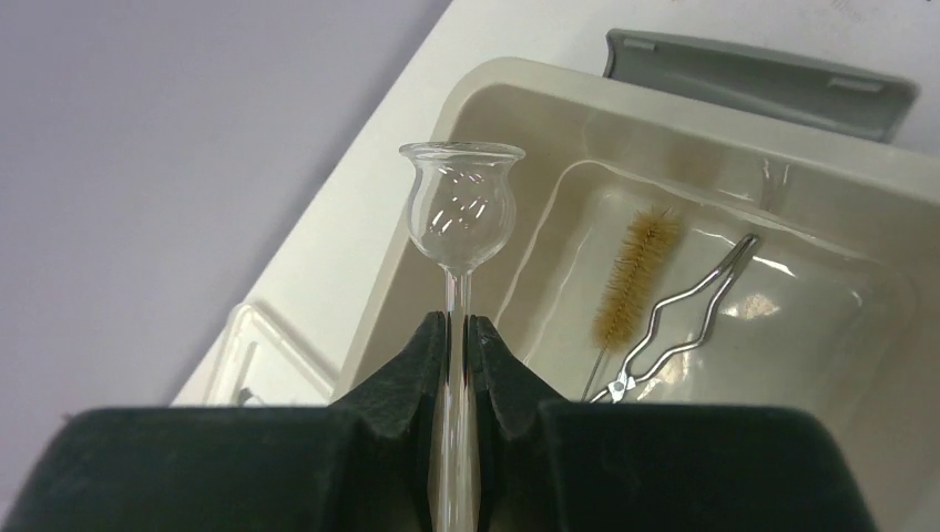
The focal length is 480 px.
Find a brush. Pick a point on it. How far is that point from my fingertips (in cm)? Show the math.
Where the fingertips would meet: at (456, 324), depth ≈ 14.9 cm
Brush: at (651, 238), depth ≈ 30.0 cm
Ahead = object depth − fingertip depth = 30.0 − 14.9 = 15.1 cm
Right of the fingertips ≈ 11.9 cm
Down from the fingertips ≈ -3.5 cm
Distance = √(ahead² + right² + down²) = √(15.1² + 11.9² + (-3.5)²) = 19.5 cm
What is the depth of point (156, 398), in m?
0.625
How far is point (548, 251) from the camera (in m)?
0.342
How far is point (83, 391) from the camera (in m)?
0.538
